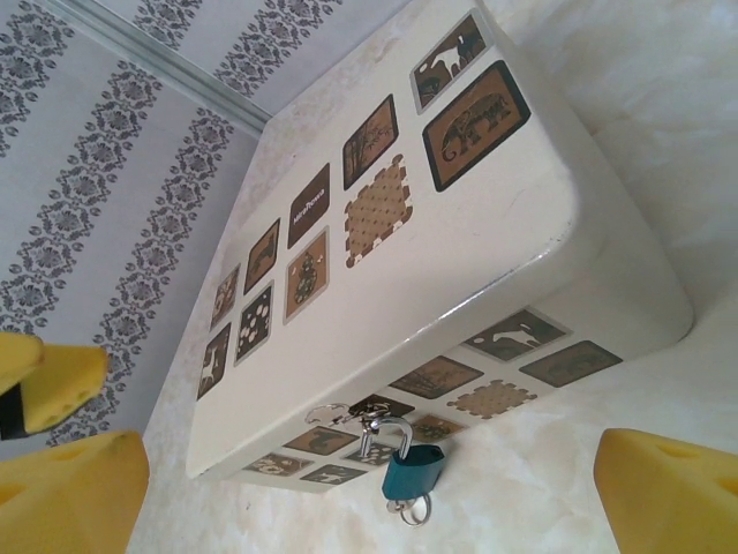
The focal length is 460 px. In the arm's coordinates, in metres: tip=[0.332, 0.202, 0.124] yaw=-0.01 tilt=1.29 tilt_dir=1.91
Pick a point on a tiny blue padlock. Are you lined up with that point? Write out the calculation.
Tiny blue padlock: pixel (412, 471)
Going straight down, the gripper lands at: (630, 521)
Offset right in the picture ≈ -0.078 m
Offset up in the picture ≈ 0.029 m
Picture right, in the arm's axes = (cos(yaw), sin(yaw)) = (cos(-0.01), sin(-0.01)) = (1.000, -0.010)
Picture up, in the arm's axes = (-sin(yaw), cos(yaw)) = (0.010, 1.000)
Move = offset right * picture right + offset up * picture up = -0.078 * (1.000, -0.010) + 0.029 * (0.010, 1.000) = (-0.078, 0.030) m
Goal = tip + move = (0.332, 0.202) + (-0.078, 0.030) = (0.254, 0.232) m
Distance to move = sqrt((-0.078)^2 + 0.030^2) = 0.084 m
Lined up (within 0.02 m)? 0.084 >= 0.02, so no
